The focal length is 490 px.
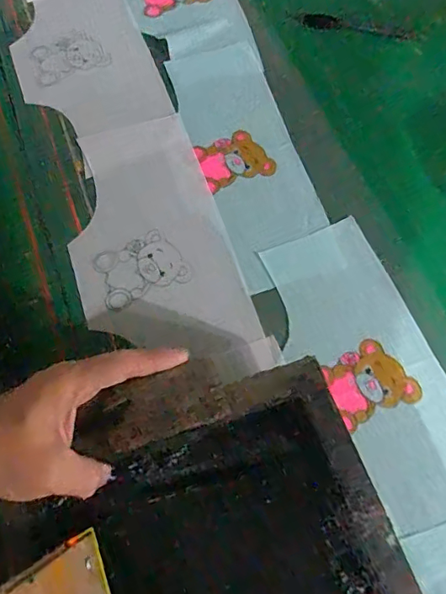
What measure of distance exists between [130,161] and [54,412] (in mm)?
274

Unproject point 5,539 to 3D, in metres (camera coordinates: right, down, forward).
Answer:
(-0.163, 0.178, 0.380)

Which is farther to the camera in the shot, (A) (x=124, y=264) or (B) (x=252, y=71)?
(B) (x=252, y=71)

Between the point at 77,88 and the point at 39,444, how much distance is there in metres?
0.388

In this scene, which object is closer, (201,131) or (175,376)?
(175,376)

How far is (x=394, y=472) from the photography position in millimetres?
458

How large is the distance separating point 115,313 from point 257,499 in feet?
0.633

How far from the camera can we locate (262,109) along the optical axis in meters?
0.532

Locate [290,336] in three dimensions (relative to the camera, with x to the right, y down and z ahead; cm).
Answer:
(5.9, 3.3, 46.7)

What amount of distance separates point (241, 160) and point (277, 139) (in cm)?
5.5

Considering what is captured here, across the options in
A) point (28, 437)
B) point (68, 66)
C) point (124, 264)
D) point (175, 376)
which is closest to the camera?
point (28, 437)

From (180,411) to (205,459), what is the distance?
0.220 feet

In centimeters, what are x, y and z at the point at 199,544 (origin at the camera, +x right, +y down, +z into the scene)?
(-2.1, 18.3, 40.4)

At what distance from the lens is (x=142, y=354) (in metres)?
0.367

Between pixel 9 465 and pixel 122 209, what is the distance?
0.834 ft

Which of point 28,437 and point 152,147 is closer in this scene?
point 28,437

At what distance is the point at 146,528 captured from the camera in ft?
1.334

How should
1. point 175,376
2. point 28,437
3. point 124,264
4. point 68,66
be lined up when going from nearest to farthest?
point 28,437, point 175,376, point 124,264, point 68,66

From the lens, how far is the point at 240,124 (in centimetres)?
52.0

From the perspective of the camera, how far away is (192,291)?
474mm

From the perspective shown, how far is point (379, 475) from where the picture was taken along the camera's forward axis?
0.458 meters

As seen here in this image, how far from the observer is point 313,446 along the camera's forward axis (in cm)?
40.8

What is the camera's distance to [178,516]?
0.410 metres
